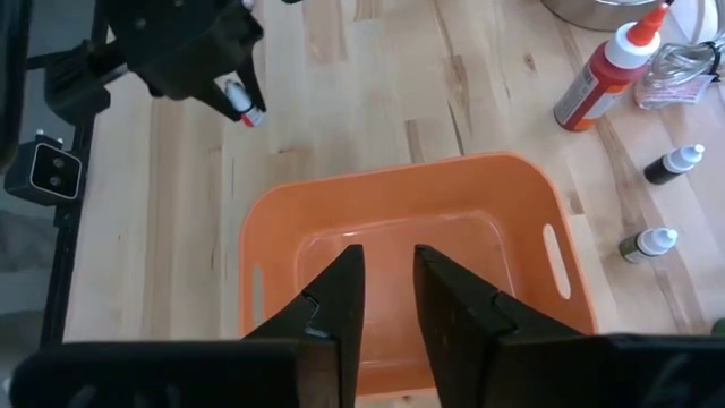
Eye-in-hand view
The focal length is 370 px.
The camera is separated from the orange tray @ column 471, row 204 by 0.296 m.
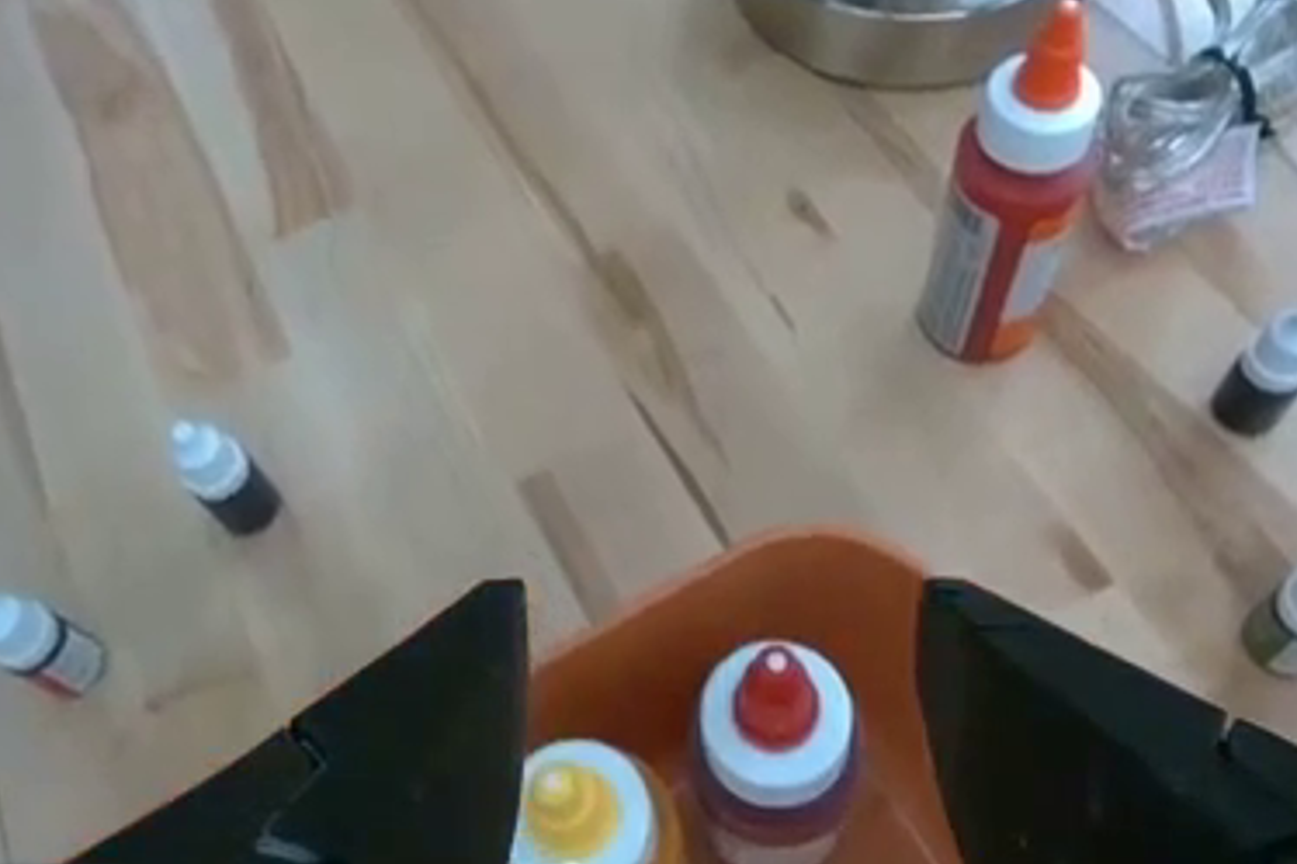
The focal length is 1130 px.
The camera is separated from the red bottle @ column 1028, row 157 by 0.271 m.
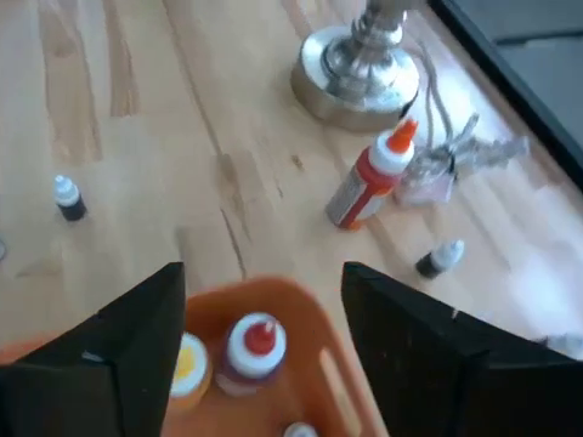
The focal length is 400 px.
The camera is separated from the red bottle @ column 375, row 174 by 0.278 m.
